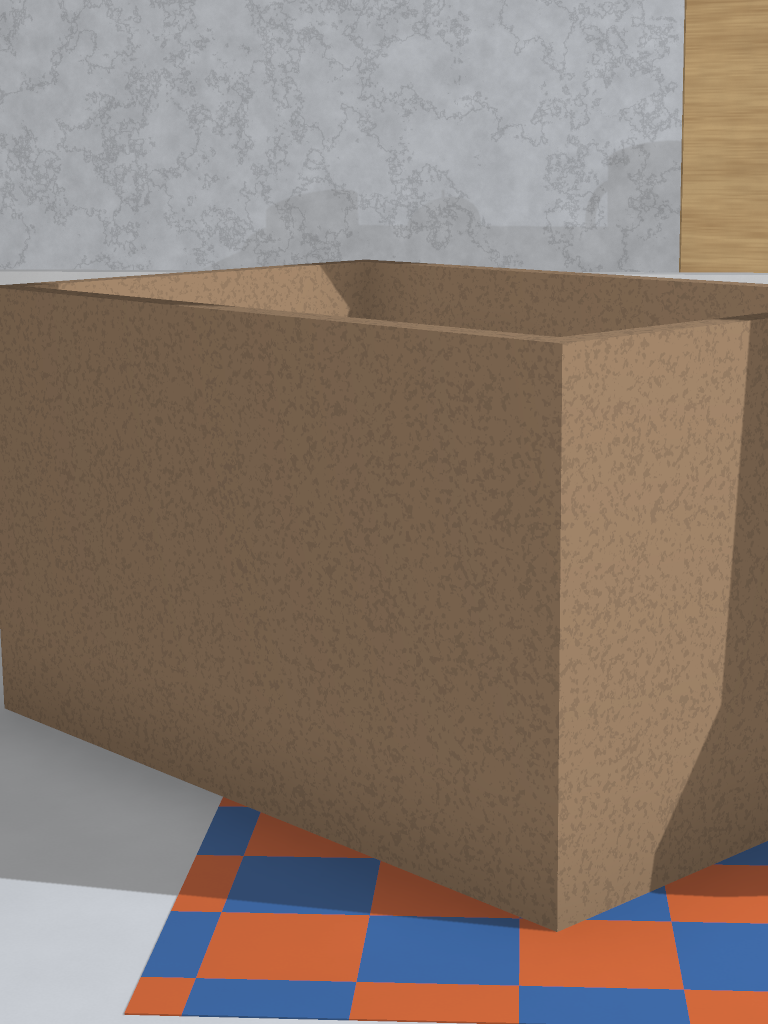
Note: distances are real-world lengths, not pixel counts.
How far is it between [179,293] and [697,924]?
1.171ft

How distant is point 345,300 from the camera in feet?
2.729

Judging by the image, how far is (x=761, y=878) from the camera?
0.573 meters

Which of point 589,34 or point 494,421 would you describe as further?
point 589,34

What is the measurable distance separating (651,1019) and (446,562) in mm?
143

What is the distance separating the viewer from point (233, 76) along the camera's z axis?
13.035 ft

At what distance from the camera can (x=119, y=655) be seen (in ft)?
2.247

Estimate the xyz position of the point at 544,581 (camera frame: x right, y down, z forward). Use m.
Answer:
(0.045, 0.019, 0.520)

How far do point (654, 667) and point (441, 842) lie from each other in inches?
3.35

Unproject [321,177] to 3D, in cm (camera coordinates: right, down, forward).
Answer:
(-13.3, -71.0, 395.0)

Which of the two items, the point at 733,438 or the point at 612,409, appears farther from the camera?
the point at 733,438

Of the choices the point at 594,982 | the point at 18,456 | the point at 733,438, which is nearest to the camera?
the point at 594,982

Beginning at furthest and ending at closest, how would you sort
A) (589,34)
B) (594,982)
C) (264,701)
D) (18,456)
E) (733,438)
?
(589,34) → (18,456) → (264,701) → (733,438) → (594,982)

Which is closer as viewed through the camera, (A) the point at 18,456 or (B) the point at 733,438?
(B) the point at 733,438

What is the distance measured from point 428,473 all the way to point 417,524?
0.017 metres

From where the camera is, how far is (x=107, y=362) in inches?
26.13

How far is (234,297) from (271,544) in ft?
0.684

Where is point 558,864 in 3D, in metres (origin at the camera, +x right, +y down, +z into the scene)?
(0.050, 0.101, 0.533)

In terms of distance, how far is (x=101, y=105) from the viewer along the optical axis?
409.0cm

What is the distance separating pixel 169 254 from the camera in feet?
13.462

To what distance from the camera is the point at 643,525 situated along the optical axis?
53.7 cm

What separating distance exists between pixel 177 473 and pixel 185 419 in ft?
0.066

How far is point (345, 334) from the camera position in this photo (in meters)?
0.567
